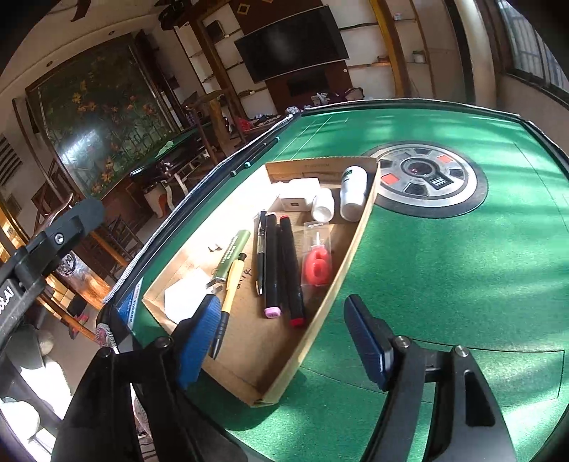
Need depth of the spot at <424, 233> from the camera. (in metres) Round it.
around 0.20 m
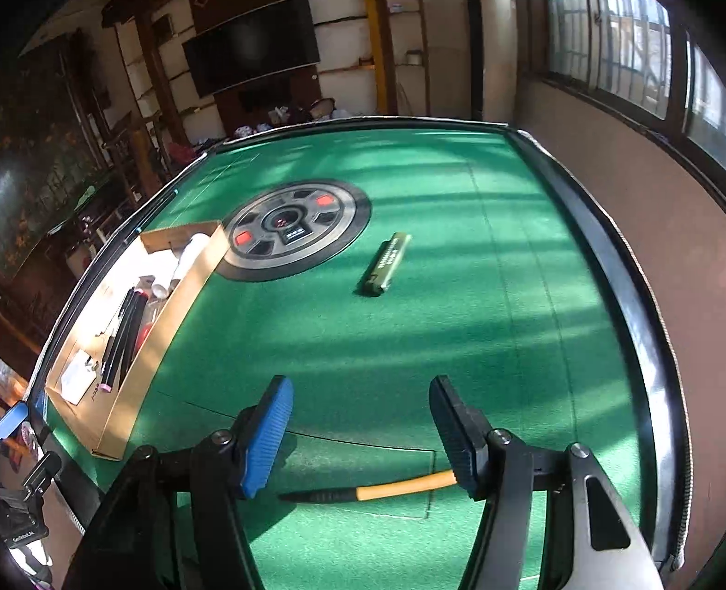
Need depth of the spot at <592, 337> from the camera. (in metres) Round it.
around 0.20 m
